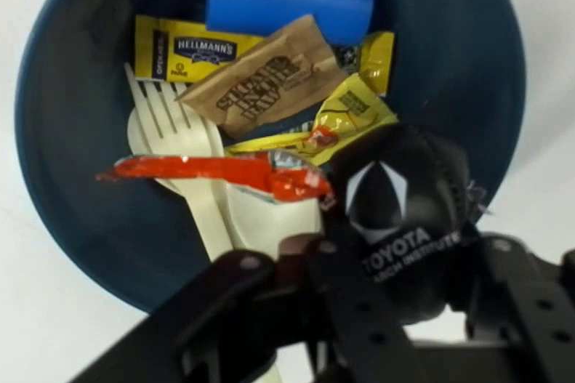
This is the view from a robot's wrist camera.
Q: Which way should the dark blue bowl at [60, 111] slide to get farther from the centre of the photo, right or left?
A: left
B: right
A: A
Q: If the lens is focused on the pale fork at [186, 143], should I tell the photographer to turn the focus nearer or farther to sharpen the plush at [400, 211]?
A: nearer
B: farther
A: A
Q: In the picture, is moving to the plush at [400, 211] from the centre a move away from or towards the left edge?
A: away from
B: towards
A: A
